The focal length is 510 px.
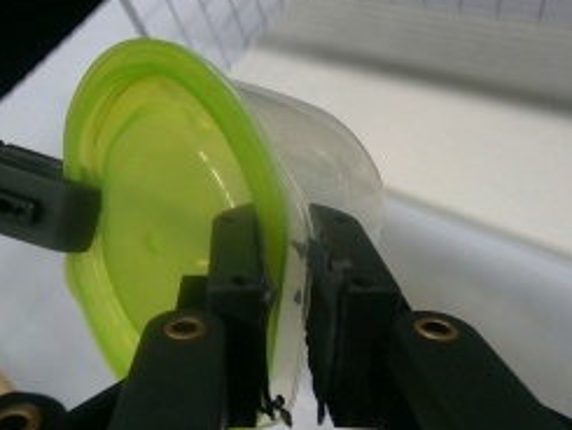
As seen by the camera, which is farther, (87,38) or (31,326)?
(87,38)

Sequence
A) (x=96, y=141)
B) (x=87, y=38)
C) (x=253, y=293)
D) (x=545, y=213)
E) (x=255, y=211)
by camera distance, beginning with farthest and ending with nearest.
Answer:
(x=87, y=38), (x=545, y=213), (x=96, y=141), (x=255, y=211), (x=253, y=293)

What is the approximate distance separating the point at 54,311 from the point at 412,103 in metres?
0.27

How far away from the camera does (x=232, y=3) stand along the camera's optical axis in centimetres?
46.6

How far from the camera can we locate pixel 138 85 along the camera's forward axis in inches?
5.36

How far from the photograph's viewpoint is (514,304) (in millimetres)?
266

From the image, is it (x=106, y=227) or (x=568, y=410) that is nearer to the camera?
(x=106, y=227)

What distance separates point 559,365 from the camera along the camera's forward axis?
0.25 meters

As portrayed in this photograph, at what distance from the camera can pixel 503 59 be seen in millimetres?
338

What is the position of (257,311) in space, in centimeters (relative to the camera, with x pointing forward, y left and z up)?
(7.5, 0.4, -1.4)

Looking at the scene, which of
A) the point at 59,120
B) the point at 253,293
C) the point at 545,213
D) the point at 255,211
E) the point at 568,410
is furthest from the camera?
the point at 59,120

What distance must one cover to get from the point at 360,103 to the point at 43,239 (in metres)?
0.24

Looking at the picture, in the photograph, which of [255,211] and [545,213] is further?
[545,213]

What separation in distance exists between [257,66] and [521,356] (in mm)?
266

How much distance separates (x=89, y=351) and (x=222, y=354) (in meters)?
0.28

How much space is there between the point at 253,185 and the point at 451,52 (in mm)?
289

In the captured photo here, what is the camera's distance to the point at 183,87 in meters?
0.12

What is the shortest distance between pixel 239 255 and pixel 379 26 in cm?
34.0

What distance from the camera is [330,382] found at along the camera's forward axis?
7.9 centimetres

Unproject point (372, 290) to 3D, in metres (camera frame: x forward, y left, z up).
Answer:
(0.076, -0.012, -0.011)

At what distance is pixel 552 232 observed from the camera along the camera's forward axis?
0.27m

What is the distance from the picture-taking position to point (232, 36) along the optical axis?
44.3 cm

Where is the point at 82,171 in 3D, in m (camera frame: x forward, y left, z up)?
(0.158, 0.066, 0.014)
